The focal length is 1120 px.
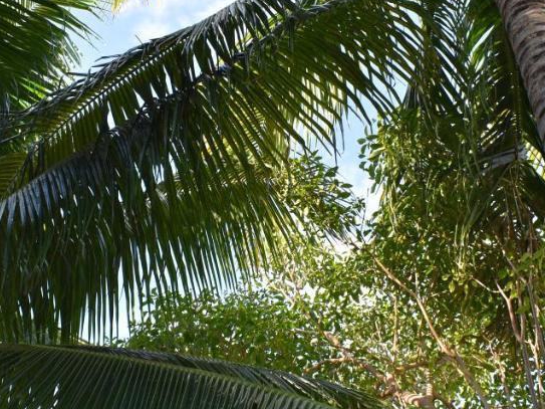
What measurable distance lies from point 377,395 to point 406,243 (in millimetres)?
1608

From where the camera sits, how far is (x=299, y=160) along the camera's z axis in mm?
10490

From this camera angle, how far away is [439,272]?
9778 millimetres

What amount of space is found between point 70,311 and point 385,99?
8.11ft

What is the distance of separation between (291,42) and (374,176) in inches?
124

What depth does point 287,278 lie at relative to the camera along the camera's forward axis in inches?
453

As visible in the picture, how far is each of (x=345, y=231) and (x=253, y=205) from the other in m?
3.09

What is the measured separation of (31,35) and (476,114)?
3.14m

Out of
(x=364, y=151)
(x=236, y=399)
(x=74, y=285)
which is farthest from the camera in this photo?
(x=364, y=151)

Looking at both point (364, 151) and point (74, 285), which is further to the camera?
point (364, 151)

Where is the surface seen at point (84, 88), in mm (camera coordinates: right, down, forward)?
(-1211, -744, 7183)

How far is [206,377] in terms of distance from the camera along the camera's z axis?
591 centimetres

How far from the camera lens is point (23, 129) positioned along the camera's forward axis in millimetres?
7210

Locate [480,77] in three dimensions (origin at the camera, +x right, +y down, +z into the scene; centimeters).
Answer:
(150, -92, 817)

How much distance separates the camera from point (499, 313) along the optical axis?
967 centimetres

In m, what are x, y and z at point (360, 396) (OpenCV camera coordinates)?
(0.48, 1.04, 6.20)

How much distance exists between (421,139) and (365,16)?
1317 mm

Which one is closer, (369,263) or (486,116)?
(486,116)

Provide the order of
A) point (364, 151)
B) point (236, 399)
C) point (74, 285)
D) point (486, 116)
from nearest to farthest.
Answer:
1. point (236, 399)
2. point (74, 285)
3. point (486, 116)
4. point (364, 151)

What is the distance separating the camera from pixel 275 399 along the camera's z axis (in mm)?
5638

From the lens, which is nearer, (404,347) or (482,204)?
(482,204)

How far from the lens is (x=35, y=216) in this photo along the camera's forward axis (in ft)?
20.6

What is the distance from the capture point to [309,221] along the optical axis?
408 inches
